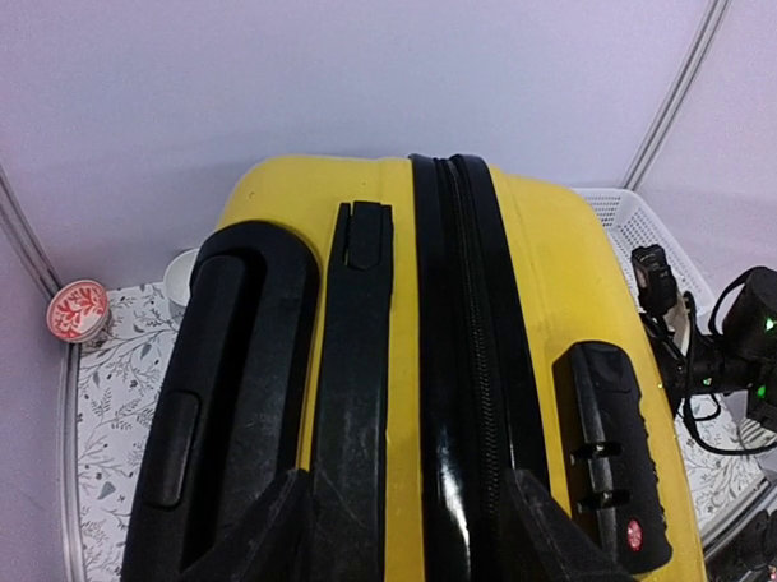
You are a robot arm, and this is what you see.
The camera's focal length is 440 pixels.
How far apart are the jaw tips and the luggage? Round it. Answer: 0.05 m
